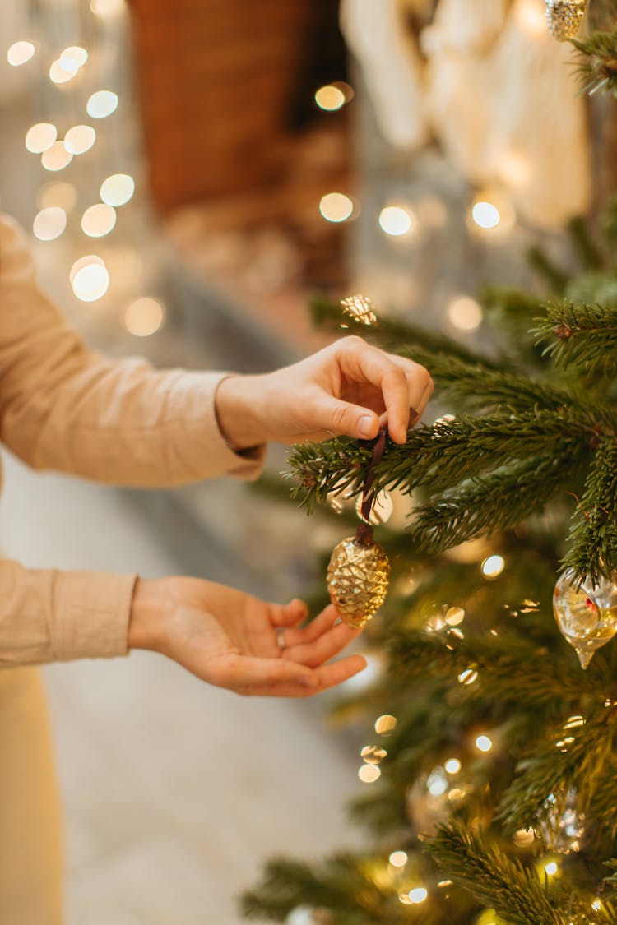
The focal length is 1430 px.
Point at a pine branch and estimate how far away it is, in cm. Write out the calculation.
Location: (438, 453)
Edges: (297, 478), (594, 428)
Size in the image = sqrt((594 - 297)^2 + (478 - 428)^2) = 301 px
Real size ≈ 21.7 cm
Distance from the camera = focal length * real size / size in the image = 1430 * 21.7 / 301 = 103.1 cm
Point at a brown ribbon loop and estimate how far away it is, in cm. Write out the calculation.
Location: (370, 491)
Edges: (361, 545), (384, 424)
Size in the image = sqrt((384 - 361)^2 + (545 - 424)^2) = 123 px
Real size ≈ 8.9 cm
Distance from the camera = focal length * real size / size in the image = 1430 * 8.9 / 123 = 103.5 cm
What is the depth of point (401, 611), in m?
1.389
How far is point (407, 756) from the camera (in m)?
1.338
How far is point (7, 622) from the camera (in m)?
1.176
